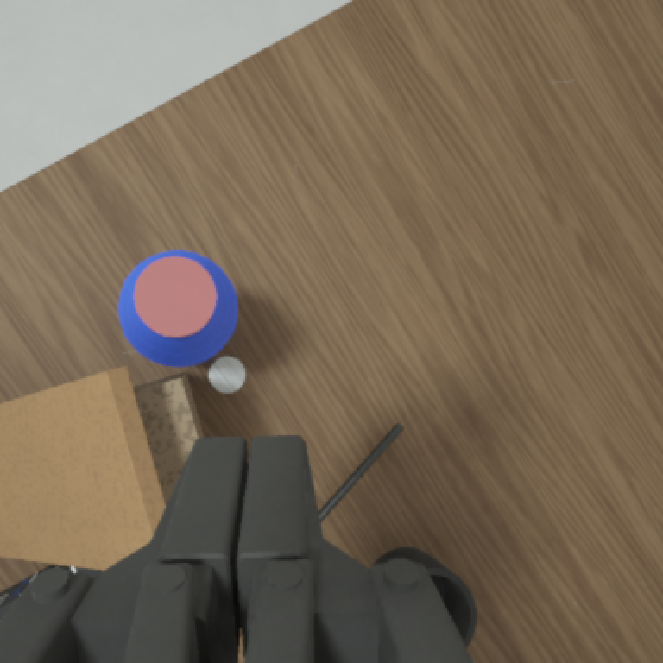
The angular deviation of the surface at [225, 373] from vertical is 90°.
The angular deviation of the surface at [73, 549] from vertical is 39°.
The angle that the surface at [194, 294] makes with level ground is 0°.
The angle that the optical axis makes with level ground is 76°.
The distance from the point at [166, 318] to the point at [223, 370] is 165 millimeters.
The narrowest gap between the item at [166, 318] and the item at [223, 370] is 5 millimeters.
